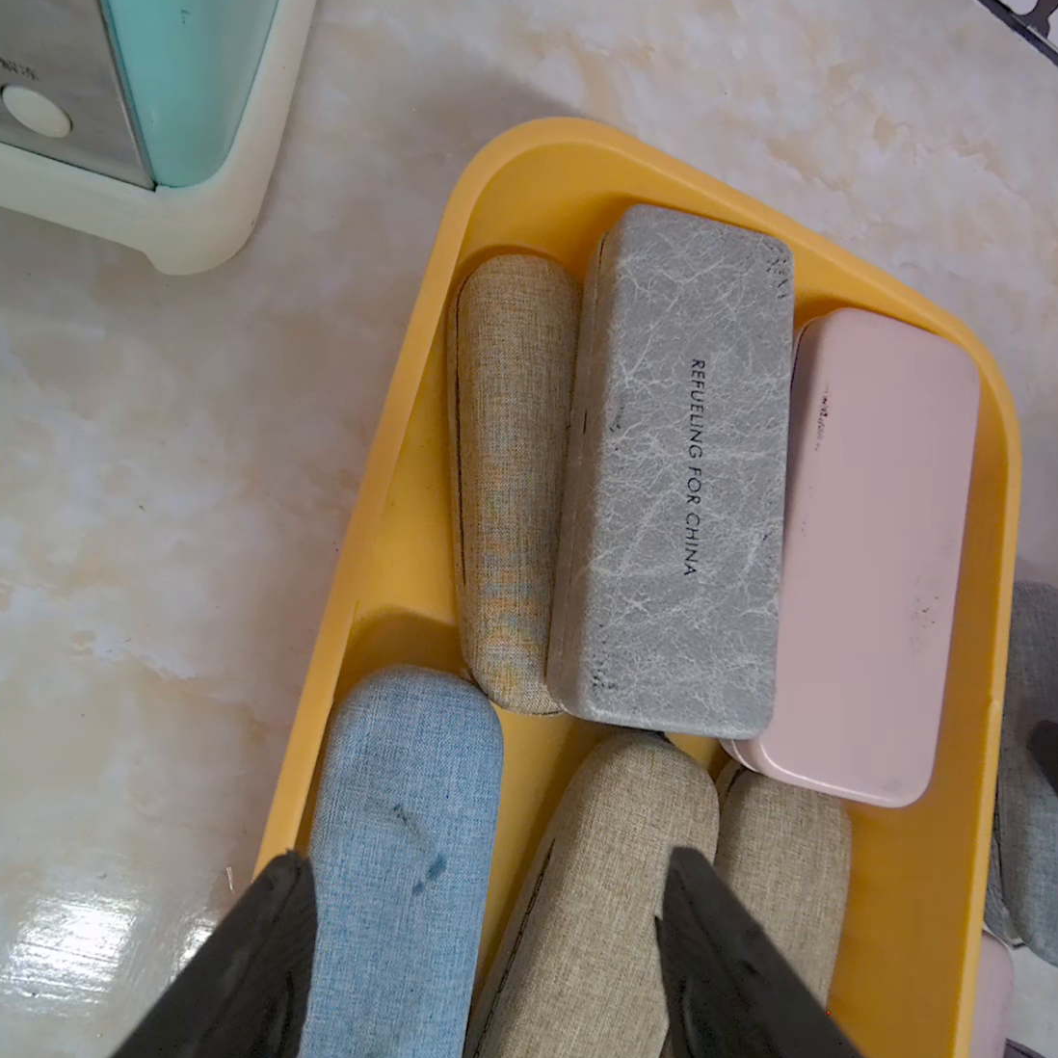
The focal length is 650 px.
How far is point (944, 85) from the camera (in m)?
0.365
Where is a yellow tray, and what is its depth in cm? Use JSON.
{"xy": [543, 188], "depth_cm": 21.6}
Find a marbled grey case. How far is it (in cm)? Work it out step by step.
Position in the image: (673, 514)
Edge pixels: (657, 729), (689, 215)
Size in pixels = √((689 − 657)² + (729 − 215)²) = 515 px
Real size ≈ 15.6 cm
Depth = focal length × real size ÷ size in pixels = 650 × 15.6 ÷ 515 = 19.7 cm
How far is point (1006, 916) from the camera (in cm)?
28.6
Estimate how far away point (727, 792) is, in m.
0.260
